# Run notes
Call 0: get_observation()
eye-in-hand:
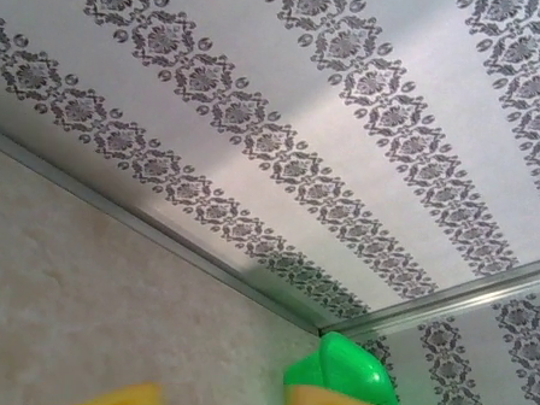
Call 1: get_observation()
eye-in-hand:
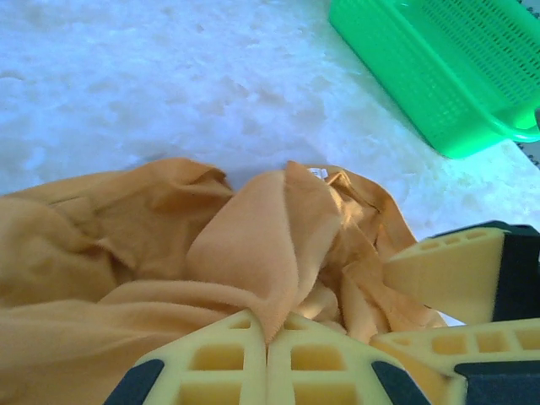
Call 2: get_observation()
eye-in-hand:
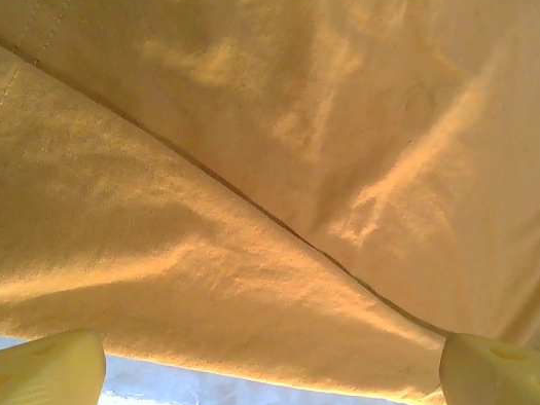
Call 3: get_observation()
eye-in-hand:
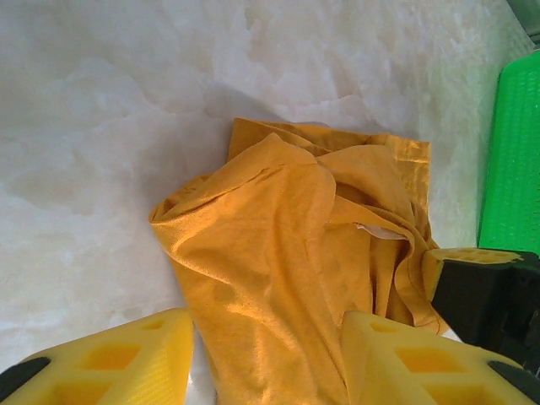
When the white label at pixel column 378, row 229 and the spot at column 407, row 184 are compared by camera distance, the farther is the spot at column 407, row 184.
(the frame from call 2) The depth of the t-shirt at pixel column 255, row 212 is 0.176 m.
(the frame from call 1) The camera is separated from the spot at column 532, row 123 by 0.478 m.
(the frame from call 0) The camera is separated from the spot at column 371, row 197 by 0.676 m.
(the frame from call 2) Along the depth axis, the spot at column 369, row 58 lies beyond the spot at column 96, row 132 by 0.075 m.
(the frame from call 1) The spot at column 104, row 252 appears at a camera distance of 0.265 m.
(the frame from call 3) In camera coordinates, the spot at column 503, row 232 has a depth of 0.447 m.
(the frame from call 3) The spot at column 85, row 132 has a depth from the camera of 0.156 m.
